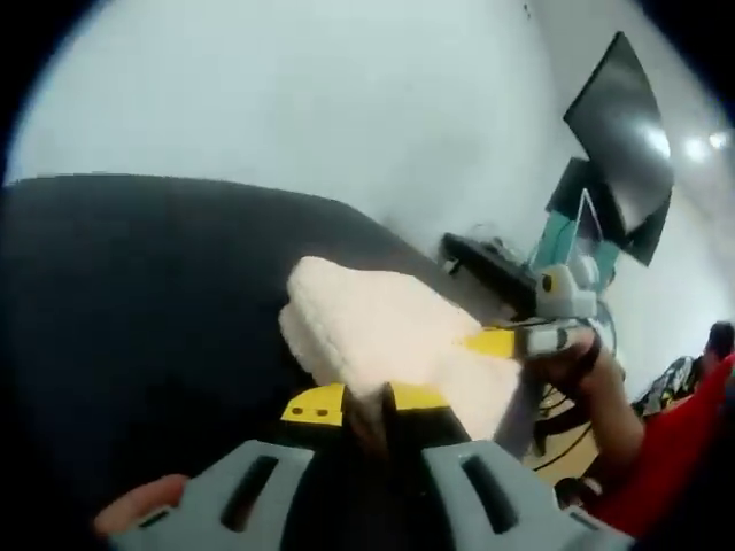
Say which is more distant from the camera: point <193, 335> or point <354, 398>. Of point <193, 335> and point <354, 398>, the more distant from the viewpoint is point <193, 335>.
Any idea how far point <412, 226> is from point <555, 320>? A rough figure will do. The direct distance between point <412, 226> and point <555, 320> works out to 85 centimetres.
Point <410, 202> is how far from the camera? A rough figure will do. The camera sees point <410, 202> at a depth of 92 centimetres.
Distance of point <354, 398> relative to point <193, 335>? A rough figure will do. As the crow flies, point <193, 335> to point <354, 398> is 12 centimetres.
